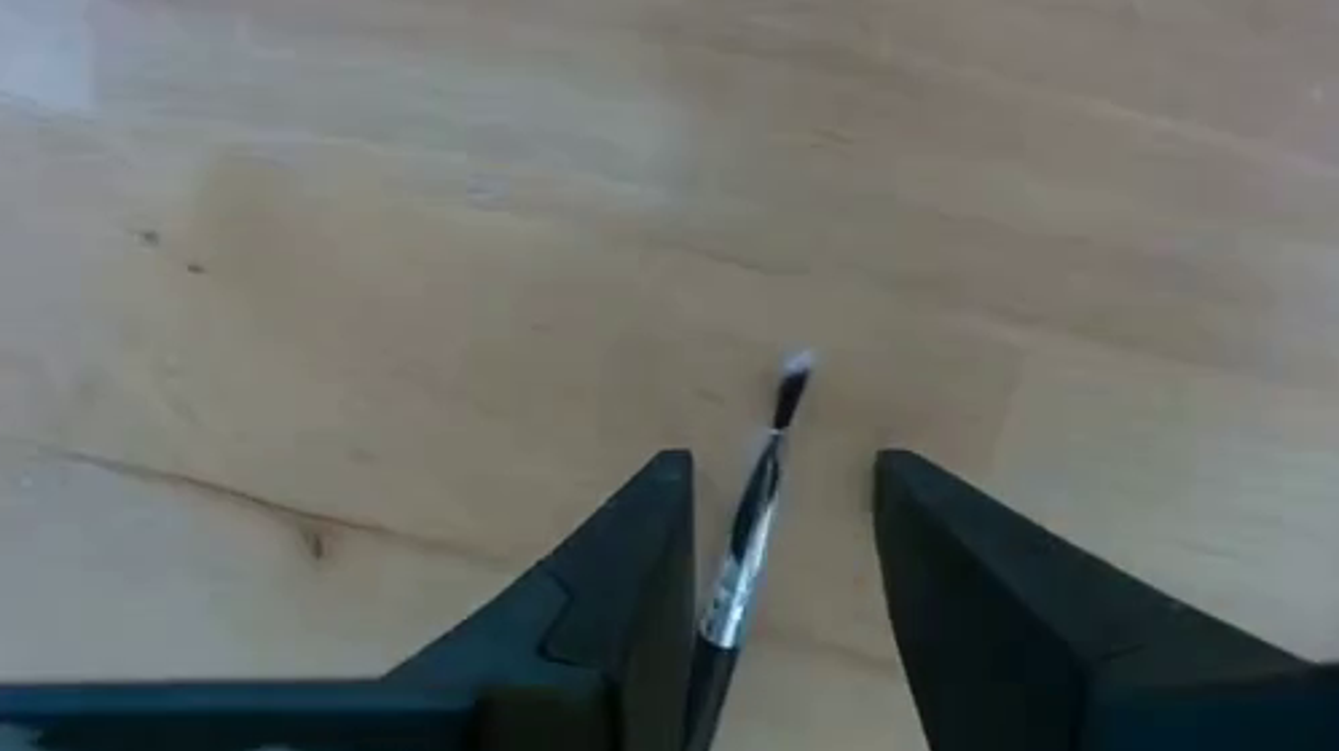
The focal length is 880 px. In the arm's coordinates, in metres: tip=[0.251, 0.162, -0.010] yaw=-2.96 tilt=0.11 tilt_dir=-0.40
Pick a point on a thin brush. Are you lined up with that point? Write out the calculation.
Thin brush: pixel (720, 631)
Going straight down, the gripper lands at: (803, 486)
Gap right in the picture ≈ -0.010 m
Gap up in the picture ≈ -0.021 m
Picture right, in the arm's axes = (cos(yaw), sin(yaw)) = (cos(-2.96), sin(-2.96)) = (-0.984, -0.181)
Picture up, in the arm's axes = (-sin(yaw), cos(yaw)) = (0.181, -0.984)
Move = gap right · picture right + gap up · picture up = -0.010 · (-0.984, -0.181) + (-0.021) · (0.181, -0.984) = (0.006, 0.022) m
Target = tip + move = (0.251, 0.162) + (0.006, 0.022) = (0.257, 0.184) m
Length of the move = √(0.006² + 0.022²) = 0.023 m
Lined up (within 0.02 m)? 0.023 ≥ 0.02, so no
